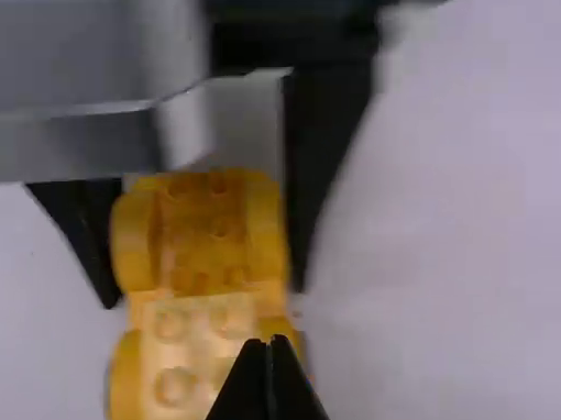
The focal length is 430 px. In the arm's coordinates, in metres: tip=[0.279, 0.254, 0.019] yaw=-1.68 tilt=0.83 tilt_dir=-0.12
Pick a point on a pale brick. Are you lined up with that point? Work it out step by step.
Pale brick: pixel (179, 376)
Where the gripper would land, going straight down: (266, 362)
Offset right in the image ≈ -0.024 m
Offset up in the image ≈ -0.004 m
Image right, in the arm's axes = (cos(yaw), sin(yaw)) = (cos(-1.68), sin(-1.68)) = (-0.109, -0.994)
Image up, in the arm's axes = (-sin(yaw), cos(yaw)) = (0.994, -0.109)
Move = offset right × image right + offset up × image up = -0.024 × (-0.109, -0.994) + (-0.004) × (0.994, -0.109) = (-0.001, 0.024) m
New position = tip + move = (0.279, 0.254) + (-0.001, 0.024) = (0.278, 0.278) m
Length of the move = √((-0.001)² + 0.024²) = 0.024 m
Lined up (within 0.02 m)? 0.024 ≥ 0.02, so no
